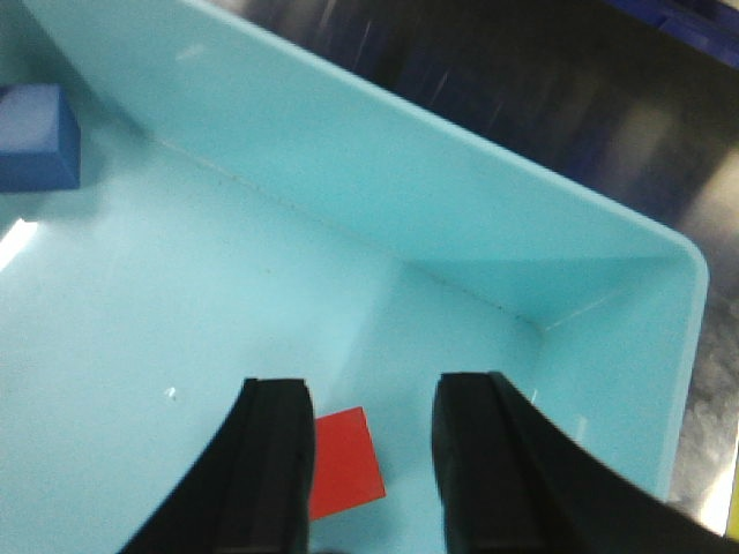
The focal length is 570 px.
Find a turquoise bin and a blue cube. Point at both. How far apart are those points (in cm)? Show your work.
Turquoise bin: at (273, 219), depth ≈ 29.7 cm
Blue cube: at (39, 129), depth ≈ 25.2 cm
Gap across the image ≈ 10.1 cm
Depth gap = 29.7 - 25.2 = 4.5 cm
Distance = √(gap across the image² + depth gap²) = √(10.1² + 4.5²) = 11.1 cm
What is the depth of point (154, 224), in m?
0.283
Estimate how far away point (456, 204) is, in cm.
24.1
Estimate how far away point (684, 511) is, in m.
0.283
